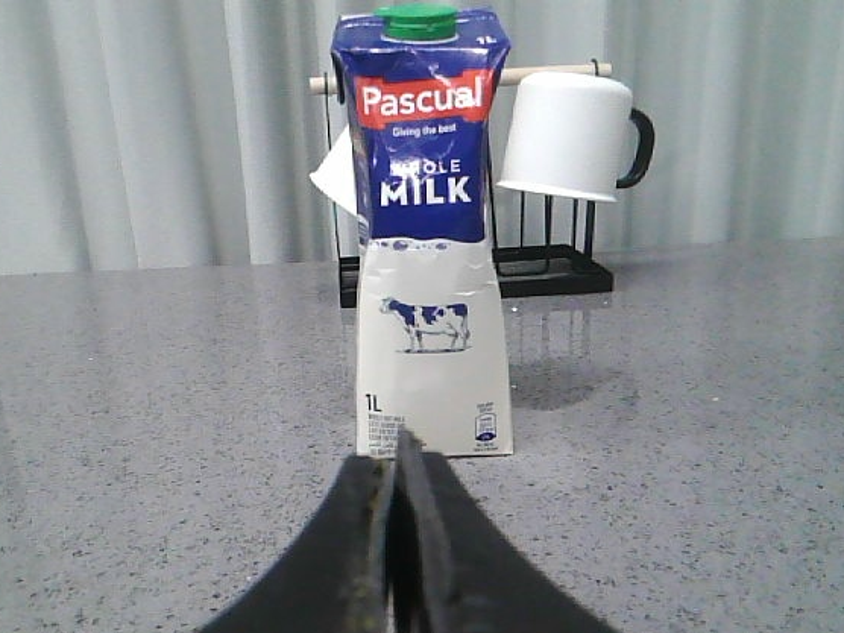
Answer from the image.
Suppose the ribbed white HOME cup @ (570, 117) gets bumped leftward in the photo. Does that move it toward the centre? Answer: yes
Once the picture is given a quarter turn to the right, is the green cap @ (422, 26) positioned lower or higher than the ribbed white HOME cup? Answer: higher
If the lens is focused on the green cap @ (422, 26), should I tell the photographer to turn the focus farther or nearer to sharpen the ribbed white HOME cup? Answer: farther
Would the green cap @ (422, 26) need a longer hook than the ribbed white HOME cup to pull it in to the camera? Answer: no
